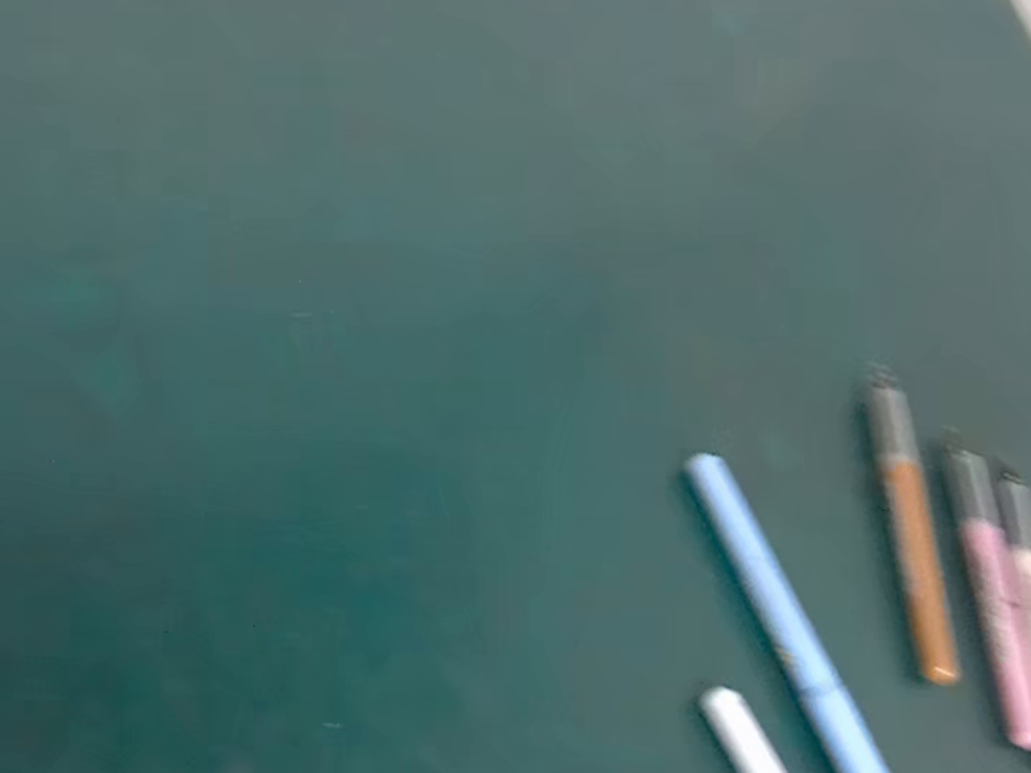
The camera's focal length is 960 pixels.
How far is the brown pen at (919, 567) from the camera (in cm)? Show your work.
True size ≈ 12.2 cm
Opposite edges: (880, 369), (942, 684)
Size in pixels = √((942 - 880)² + (684 - 369)²) = 321 px
Depth = focal length × true size / size in pixels = 960 × 12.2 / 321 = 36.5 cm
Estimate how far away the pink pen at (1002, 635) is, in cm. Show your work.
True size ≈ 11.5 cm
Opposite edges: (964, 448), (1026, 749)
Size in pixels = √((1026 - 964)² + (749 - 448)²) = 307 px
Depth = focal length × true size / size in pixels = 960 × 11.5 / 307 = 36.0 cm
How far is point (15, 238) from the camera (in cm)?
25.5
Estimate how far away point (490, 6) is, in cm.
38.1
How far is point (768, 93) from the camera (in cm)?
44.9
